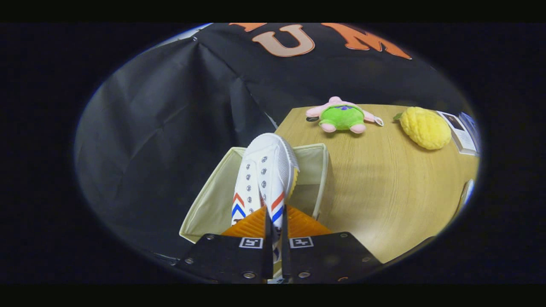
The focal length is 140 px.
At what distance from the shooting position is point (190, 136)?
58.0cm

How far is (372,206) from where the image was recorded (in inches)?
8.43

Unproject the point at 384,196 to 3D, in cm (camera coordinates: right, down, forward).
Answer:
(21.8, 8.7, 21.1)

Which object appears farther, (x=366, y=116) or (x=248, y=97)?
(x=248, y=97)

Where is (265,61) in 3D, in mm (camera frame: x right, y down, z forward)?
(-55, -553, 524)

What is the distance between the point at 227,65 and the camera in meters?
0.588

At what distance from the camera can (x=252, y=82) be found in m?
0.674

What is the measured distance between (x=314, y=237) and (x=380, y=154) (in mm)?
323

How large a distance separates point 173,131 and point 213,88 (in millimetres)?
333

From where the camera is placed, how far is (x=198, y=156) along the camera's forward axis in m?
0.646

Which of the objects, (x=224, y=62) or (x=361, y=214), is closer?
(x=361, y=214)

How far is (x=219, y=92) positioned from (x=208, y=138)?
0.963 feet

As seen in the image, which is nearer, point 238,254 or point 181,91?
point 238,254

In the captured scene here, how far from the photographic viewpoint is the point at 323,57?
1.340 feet

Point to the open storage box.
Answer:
(213, 200)

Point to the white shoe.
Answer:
[265, 179]

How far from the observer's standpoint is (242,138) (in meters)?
0.823

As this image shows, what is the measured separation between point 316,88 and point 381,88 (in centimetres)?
32.0

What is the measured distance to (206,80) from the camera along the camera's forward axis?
0.550m
